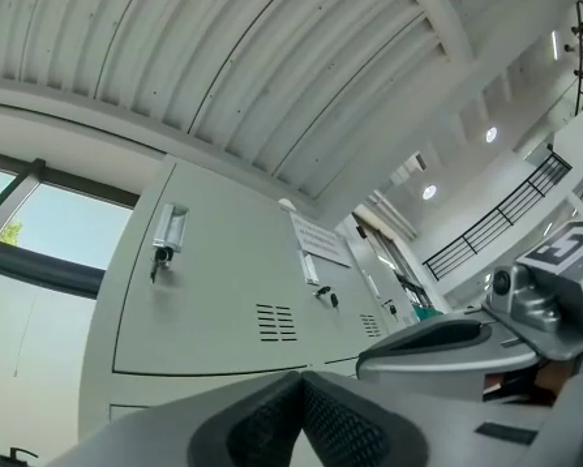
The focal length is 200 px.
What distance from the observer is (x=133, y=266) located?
0.663ft

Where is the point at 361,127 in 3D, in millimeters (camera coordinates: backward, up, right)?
(-1479, 871, 551)

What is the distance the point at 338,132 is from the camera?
149.0 cm

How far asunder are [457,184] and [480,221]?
132.1cm

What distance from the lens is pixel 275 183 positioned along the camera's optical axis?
1.60 m

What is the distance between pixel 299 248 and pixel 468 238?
6956mm

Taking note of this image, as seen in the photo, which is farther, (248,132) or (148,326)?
(248,132)

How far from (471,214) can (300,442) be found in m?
7.25

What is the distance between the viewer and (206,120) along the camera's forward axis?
1.24m

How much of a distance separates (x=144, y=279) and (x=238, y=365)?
0.15 m

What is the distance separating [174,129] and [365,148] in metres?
1.44

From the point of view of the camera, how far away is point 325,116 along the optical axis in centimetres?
138.9

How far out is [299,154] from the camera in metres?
1.57

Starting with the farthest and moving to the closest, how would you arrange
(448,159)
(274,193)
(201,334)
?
(448,159) → (274,193) → (201,334)

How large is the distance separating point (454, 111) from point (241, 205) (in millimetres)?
1765

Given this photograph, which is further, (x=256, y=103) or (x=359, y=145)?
(x=359, y=145)

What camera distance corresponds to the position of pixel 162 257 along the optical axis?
0.21m

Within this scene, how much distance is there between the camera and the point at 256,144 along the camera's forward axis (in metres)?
1.44

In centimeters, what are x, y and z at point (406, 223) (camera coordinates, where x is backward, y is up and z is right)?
(-576.3, 40.5, 363.4)

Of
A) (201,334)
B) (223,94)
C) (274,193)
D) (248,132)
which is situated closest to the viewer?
(201,334)

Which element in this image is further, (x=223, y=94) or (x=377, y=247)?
(x=377, y=247)

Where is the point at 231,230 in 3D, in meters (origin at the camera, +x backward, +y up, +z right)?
(-0.363, 0.008, -0.112)

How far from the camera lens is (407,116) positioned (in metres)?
1.29
